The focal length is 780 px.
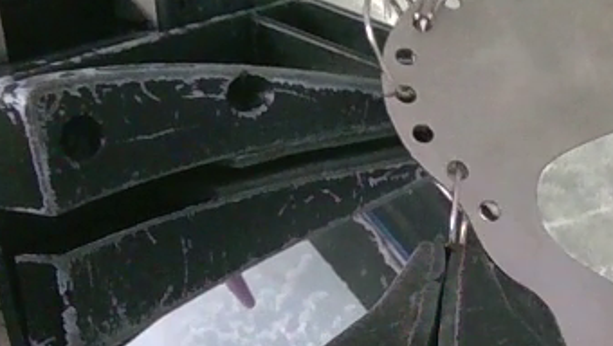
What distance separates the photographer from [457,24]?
0.161 meters

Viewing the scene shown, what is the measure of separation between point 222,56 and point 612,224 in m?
0.181

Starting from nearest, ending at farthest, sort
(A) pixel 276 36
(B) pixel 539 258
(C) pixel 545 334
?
(C) pixel 545 334, (B) pixel 539 258, (A) pixel 276 36

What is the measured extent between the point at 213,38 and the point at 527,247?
85 millimetres

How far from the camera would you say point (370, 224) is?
0.409 metres

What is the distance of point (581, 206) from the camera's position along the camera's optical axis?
30.2 centimetres

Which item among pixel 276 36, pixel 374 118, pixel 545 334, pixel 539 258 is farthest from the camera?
pixel 276 36

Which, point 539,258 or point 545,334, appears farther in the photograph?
point 539,258

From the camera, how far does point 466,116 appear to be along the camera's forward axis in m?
0.157

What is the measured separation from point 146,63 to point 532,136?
75 mm

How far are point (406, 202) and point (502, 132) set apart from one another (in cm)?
23.2

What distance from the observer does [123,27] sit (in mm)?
183

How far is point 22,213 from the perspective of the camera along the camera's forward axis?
0.480 feet

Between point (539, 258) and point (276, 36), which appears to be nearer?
point (539, 258)

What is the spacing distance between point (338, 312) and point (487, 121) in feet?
1.062

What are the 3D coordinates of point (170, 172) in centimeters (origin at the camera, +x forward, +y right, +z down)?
(15.2, -2.4, 0.0)

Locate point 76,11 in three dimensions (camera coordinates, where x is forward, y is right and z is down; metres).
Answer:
(0.173, -0.045, -0.033)

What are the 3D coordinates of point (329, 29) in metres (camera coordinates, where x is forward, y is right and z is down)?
(0.208, 0.007, -0.037)

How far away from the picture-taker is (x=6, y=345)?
15.5cm

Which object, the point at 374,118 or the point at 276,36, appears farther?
the point at 276,36

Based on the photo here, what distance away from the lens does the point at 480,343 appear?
0.089 metres

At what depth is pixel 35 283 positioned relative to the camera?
0.146 metres
